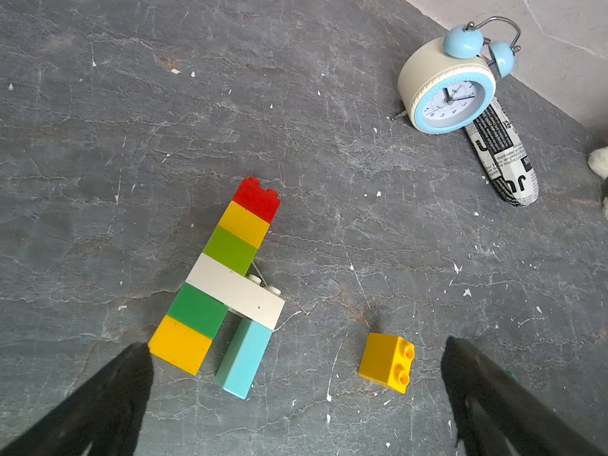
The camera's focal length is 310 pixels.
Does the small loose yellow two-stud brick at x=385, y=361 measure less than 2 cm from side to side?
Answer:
nope
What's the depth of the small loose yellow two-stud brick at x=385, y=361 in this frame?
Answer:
Roughly 22.3 cm from the viewpoint.
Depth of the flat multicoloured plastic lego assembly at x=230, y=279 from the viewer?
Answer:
The depth is 19.7 cm.
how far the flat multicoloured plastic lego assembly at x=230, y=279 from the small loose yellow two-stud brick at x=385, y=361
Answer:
Straight line: 12.8 cm.
